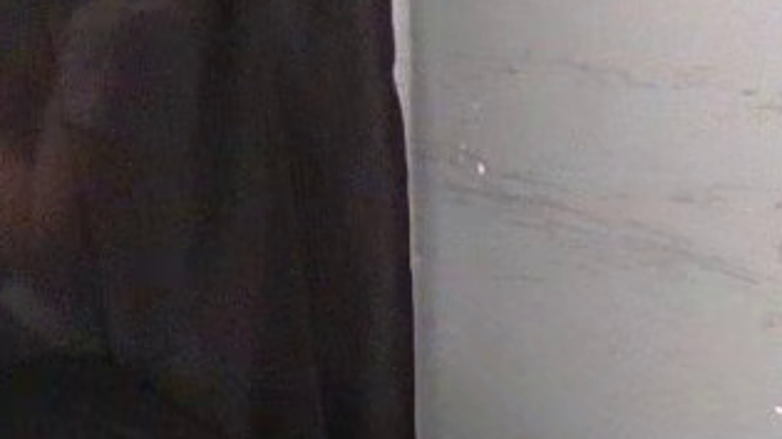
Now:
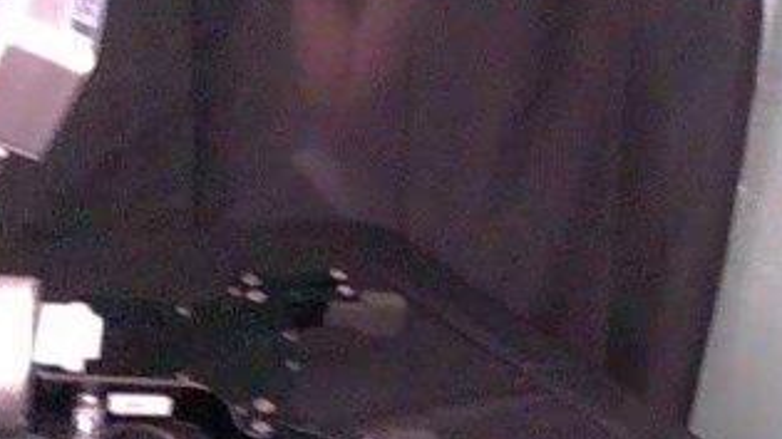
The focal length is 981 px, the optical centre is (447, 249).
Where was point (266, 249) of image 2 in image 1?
out of view
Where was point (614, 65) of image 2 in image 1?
[278, 172]
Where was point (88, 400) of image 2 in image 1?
out of view
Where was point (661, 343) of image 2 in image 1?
[372, 410]
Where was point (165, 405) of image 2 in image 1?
out of view
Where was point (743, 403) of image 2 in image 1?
out of view
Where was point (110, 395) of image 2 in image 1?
out of view
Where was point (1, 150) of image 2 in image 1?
out of view
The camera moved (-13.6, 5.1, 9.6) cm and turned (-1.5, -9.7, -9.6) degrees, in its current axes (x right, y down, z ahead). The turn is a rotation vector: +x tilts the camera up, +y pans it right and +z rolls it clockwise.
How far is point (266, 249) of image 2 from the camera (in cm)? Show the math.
Same point in image 1: out of view, so can't triangulate
Depth by eye ≈ 83.6 cm
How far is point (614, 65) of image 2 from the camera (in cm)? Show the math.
Same point in image 1: (278, 172)
Lens distortion: small
With the camera's turn undone = (278, 172) rotated by (1.5, 9.7, 9.6) degrees = (462, 134)
Shift in x = 462 − 614 = -152 px
Pixels from centre = 462 − 447 = 15 px
Depth = (focal length × move right − pixels from centre × move ahead) / shift = (981 × (-13.6) − 15 × 9.6) / (-152) = (-13341.6 − 144) / (-152) = -13485.6 / (-152) = 88.7 cm
